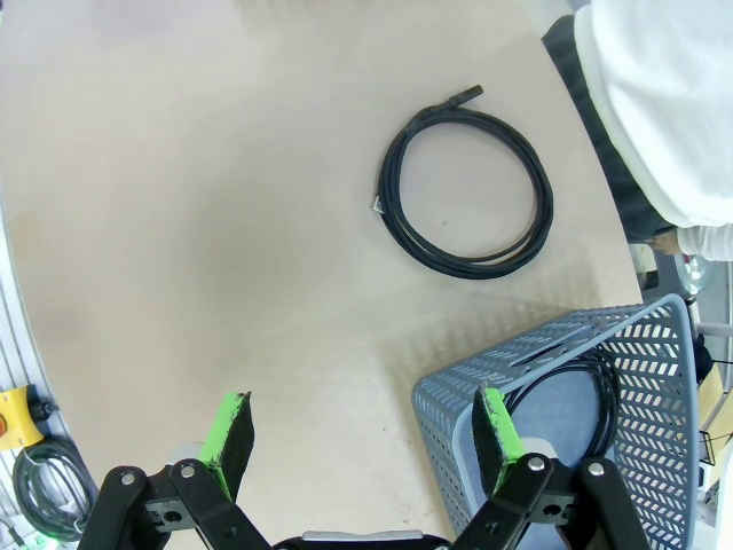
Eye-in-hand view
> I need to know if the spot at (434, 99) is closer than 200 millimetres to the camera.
No.
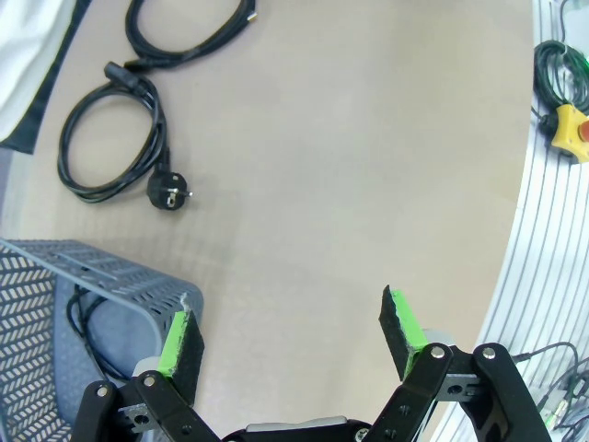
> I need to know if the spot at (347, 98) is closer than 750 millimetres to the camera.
Yes.
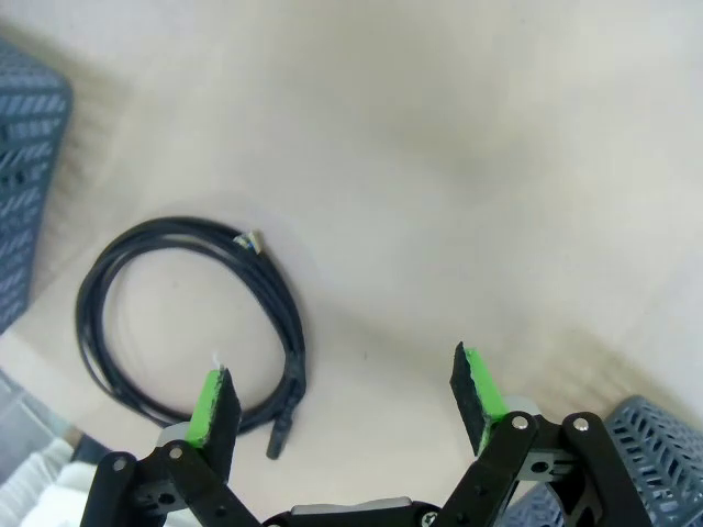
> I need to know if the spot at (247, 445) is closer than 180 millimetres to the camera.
No.
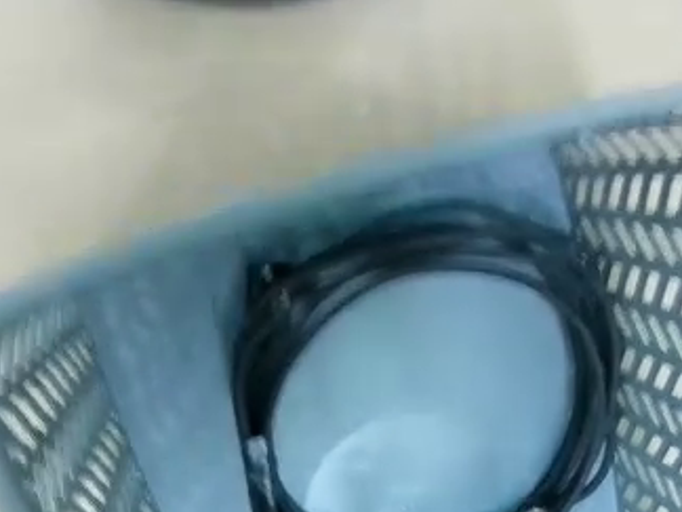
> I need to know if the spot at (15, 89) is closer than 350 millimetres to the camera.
Yes.
